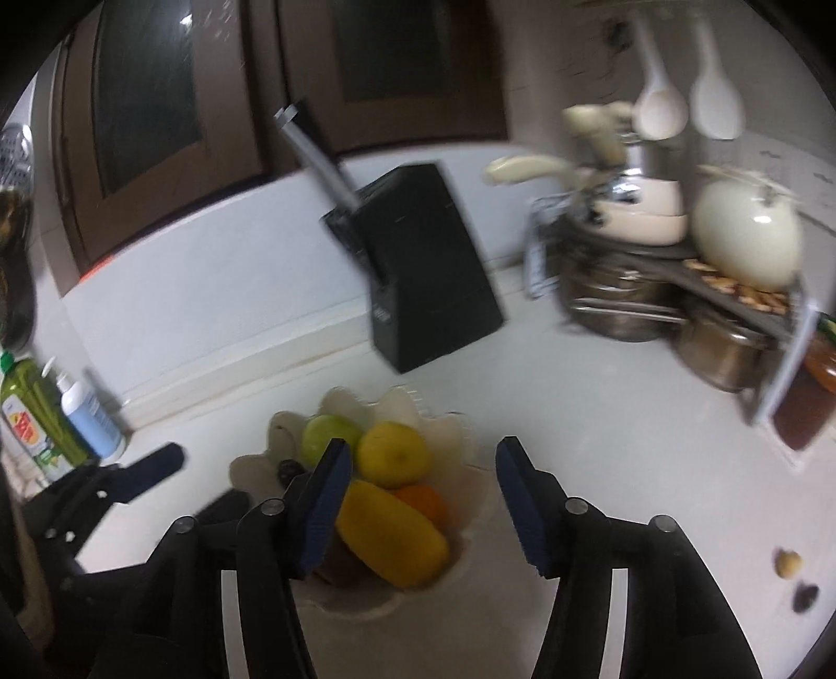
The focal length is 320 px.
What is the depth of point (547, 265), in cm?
45.6
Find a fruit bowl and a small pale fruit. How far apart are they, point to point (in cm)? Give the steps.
Fruit bowl: pixel (468, 489), depth ≈ 19.9 cm
Small pale fruit: pixel (393, 456), depth ≈ 21.9 cm
Gap across the image ≈ 5.4 cm
Depth gap = 21.9 − 19.9 = 2.0 cm
Total distance = √(gap across the image² + depth gap²) = √(5.4² + 2.0²) = 5.8 cm
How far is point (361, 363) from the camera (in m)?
0.424
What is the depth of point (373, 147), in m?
0.391
